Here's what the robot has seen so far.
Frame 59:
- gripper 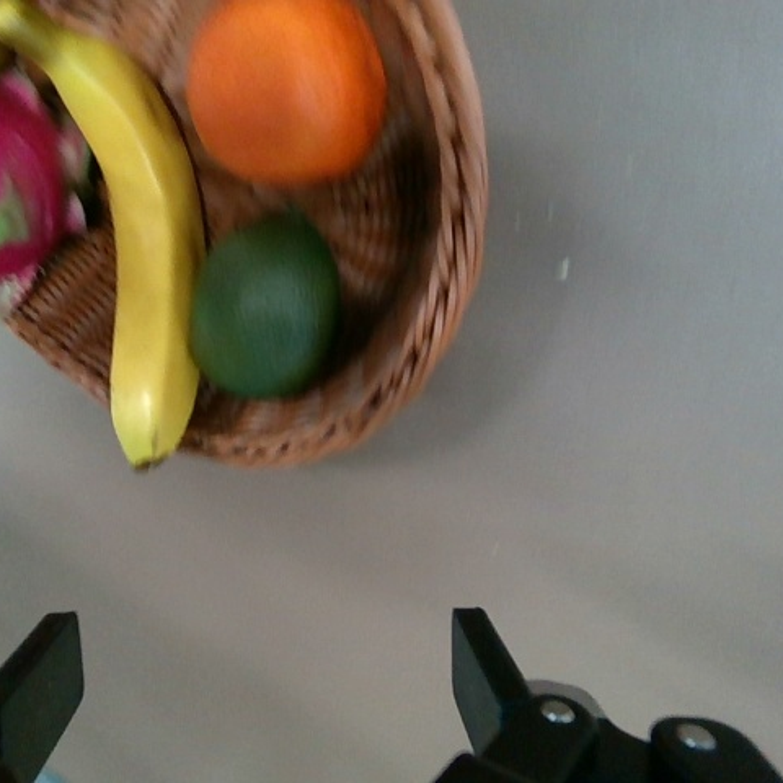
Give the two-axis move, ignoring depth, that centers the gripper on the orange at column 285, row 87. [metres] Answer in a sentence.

For a straight-on approach to the orange at column 285, row 87, shift the end effector 0.004 meters right and 0.155 meters up.

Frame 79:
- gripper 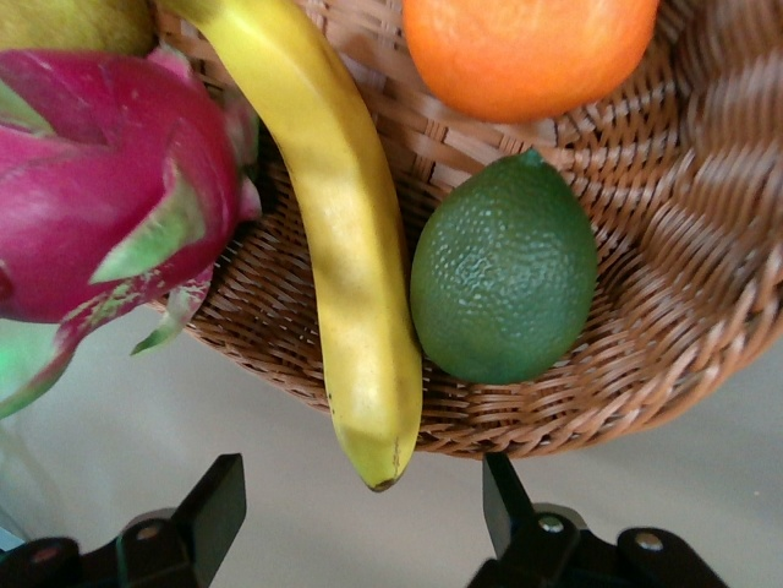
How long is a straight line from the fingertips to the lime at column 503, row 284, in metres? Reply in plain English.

Straight-line range from the fingertips to the lime at column 503, row 284: 0.079 meters.

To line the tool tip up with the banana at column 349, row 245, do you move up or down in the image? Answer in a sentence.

Going by the hand-eye camera, the hand must shift toward the banana at column 349, row 245 up.

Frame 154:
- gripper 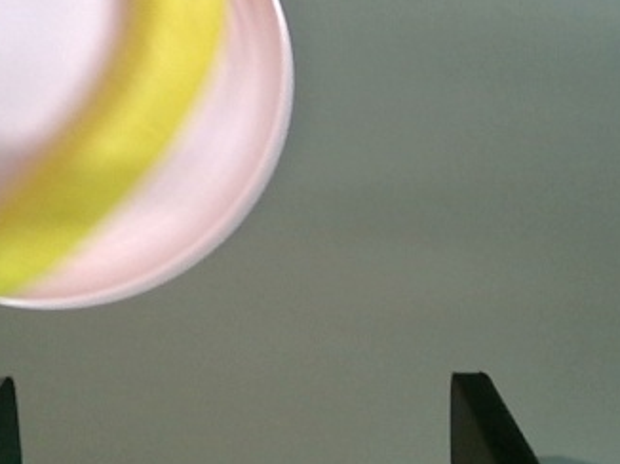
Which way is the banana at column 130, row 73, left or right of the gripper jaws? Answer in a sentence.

To bring the tool in line with the banana at column 130, row 73, nudge it left.

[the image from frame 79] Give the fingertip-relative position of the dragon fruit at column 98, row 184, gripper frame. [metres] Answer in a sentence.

To touch the dragon fruit at column 98, row 184, the robot must shift its gripper 0.080 meters left, 0.096 meters up and 0.008 meters back.

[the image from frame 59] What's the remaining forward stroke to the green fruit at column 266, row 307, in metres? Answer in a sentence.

For the fingertips to be even with the green fruit at column 266, row 307, the arm must advance 0.101 meters.

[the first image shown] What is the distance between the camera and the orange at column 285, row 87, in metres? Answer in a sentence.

Relative to the camera, the orange at column 285, row 87 sits at a depth of 0.208 meters.

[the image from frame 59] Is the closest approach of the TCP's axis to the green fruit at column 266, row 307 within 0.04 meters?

nope

